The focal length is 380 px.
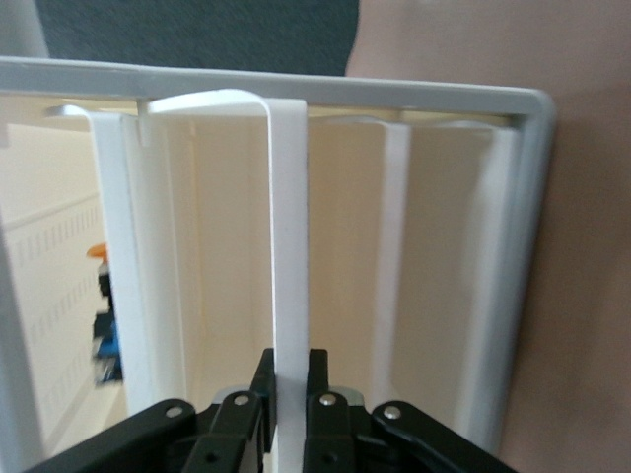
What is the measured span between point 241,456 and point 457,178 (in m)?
0.213

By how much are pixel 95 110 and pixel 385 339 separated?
0.187 meters

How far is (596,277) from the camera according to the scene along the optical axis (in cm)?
18.6

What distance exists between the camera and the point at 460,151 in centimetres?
23.7

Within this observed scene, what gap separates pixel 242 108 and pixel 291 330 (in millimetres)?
94

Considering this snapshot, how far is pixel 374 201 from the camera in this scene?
0.214 meters

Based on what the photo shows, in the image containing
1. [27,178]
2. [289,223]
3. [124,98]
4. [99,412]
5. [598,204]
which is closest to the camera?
[289,223]

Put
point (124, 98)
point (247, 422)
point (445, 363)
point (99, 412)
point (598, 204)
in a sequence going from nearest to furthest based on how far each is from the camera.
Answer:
point (247, 422)
point (124, 98)
point (598, 204)
point (445, 363)
point (99, 412)

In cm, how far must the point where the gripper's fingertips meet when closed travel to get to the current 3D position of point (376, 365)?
8.0

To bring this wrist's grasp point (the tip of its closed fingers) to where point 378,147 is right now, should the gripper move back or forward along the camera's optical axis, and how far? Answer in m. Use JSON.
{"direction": "forward", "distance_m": 0.041}

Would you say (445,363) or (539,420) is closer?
(539,420)

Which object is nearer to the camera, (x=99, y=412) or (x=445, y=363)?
(x=445, y=363)

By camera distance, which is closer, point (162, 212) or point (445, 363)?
point (162, 212)

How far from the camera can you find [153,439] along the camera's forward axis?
3.88 inches

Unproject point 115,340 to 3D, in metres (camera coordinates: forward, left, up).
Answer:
(0.201, 0.107, -0.053)

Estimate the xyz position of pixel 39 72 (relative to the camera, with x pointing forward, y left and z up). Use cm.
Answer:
(14.8, 10.9, 6.6)

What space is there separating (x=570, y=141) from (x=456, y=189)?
0.068m

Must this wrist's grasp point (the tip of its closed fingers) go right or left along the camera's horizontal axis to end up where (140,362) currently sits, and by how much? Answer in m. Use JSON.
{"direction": "left", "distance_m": 0.074}

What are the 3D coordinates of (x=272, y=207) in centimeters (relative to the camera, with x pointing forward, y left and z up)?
(12.7, 1.5, 1.1)

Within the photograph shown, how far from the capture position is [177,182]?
8.99 inches

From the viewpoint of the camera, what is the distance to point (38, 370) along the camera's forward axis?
0.720ft

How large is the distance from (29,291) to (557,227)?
297 mm

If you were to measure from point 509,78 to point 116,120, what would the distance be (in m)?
0.231

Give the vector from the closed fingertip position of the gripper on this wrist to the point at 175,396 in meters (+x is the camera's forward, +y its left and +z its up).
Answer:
(0.049, 0.070, -0.025)

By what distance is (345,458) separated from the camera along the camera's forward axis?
8.6cm

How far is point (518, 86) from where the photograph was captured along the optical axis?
0.778ft

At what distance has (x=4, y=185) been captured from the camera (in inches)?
7.52
